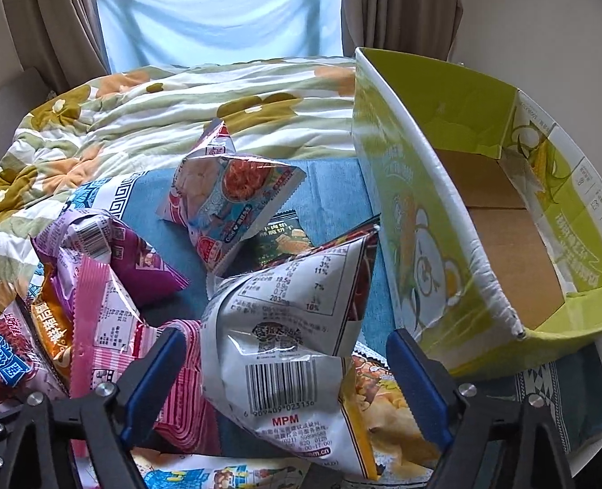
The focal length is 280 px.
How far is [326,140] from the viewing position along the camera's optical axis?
60.2 cm

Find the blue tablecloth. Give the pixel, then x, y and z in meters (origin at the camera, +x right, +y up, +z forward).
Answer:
(328, 195), at (0.029, 0.051, 0.282)

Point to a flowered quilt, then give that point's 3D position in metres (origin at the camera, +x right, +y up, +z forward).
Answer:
[149,123], at (-0.470, 0.391, 0.715)

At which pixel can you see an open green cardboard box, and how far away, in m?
[395, 204], 0.183 m

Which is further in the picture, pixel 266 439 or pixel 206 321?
pixel 206 321

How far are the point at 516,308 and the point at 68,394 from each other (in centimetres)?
36.5

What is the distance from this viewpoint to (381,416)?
111mm

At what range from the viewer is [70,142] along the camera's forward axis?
69.6cm

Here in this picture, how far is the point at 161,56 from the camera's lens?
3.462 ft

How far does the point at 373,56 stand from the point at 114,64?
60.93 inches

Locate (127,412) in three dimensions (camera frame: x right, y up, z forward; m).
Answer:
(-0.048, -0.047, 0.055)

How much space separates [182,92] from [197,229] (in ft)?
2.662

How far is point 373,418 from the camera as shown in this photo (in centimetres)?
11.2

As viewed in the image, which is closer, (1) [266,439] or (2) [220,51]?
(1) [266,439]

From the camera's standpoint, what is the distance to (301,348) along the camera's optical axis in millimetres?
104

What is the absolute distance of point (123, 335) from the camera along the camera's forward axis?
116mm

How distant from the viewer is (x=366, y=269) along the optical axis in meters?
0.100

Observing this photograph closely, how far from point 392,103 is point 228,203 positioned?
13.9 centimetres

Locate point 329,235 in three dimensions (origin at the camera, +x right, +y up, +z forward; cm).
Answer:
(2.6, 0.9, 25.3)

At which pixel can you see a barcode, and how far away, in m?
(282, 385), 0.097 m

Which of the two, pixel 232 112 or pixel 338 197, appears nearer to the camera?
pixel 338 197
